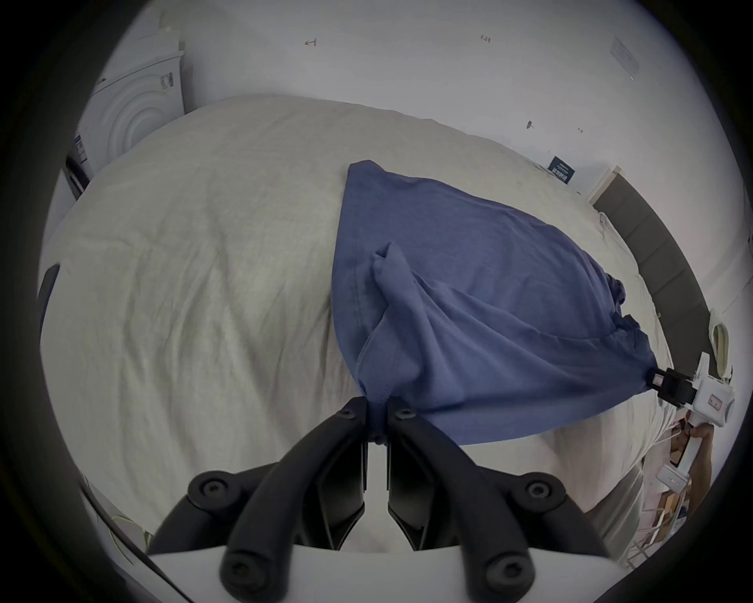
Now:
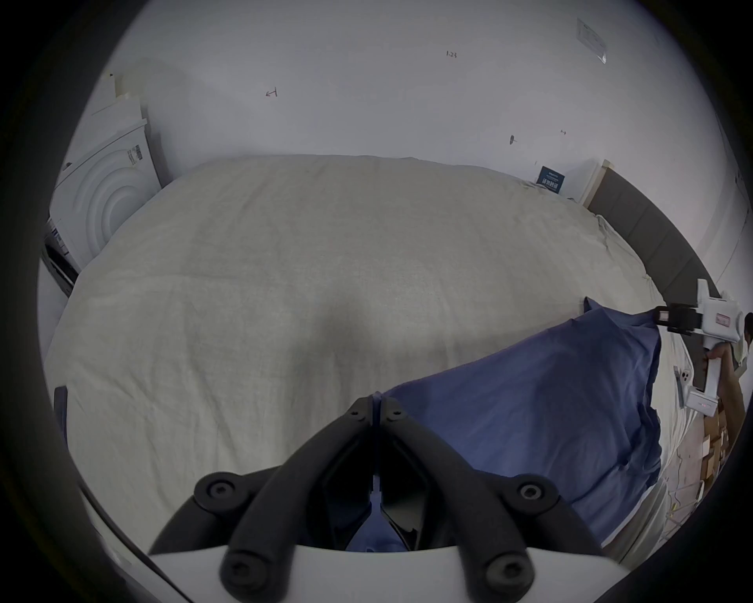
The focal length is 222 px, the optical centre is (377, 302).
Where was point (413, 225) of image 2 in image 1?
[425, 156]
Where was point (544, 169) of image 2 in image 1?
[556, 159]
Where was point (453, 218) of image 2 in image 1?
[462, 163]
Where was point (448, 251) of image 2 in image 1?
[454, 178]
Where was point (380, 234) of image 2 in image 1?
[396, 154]
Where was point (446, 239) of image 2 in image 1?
[453, 171]
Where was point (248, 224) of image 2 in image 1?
[278, 132]
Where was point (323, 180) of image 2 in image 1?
[349, 117]
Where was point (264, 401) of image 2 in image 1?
[272, 237]
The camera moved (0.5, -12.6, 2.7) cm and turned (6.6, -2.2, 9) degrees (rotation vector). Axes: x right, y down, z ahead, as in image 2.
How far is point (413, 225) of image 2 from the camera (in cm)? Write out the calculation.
Same point in image 1: (425, 156)
Lens distortion: too large to triangulate
Depth ≈ 39.6 cm
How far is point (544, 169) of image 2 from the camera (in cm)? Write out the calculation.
Same point in image 1: (556, 159)
Lens distortion: too large to triangulate
Depth ≈ 75.3 cm
